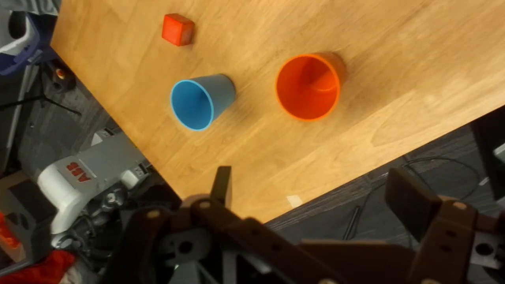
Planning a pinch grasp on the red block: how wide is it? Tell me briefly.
roughly 1.8 inches

